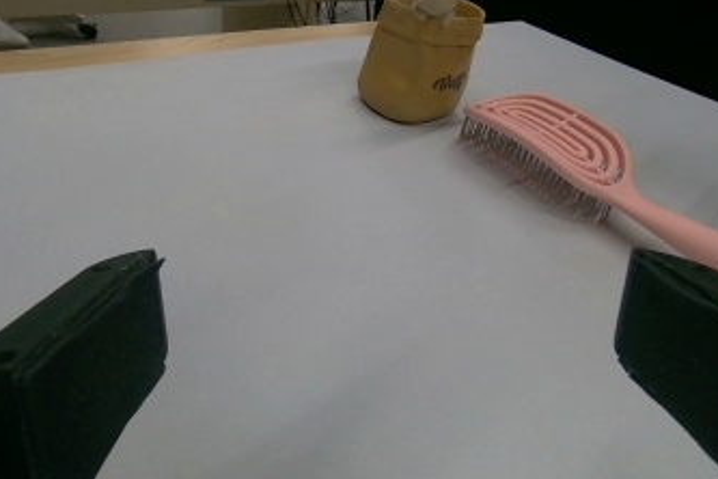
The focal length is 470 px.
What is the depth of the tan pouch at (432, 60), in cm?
35.1
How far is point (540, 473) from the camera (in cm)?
16.1
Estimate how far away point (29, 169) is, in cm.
24.6
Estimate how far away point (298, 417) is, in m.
0.16
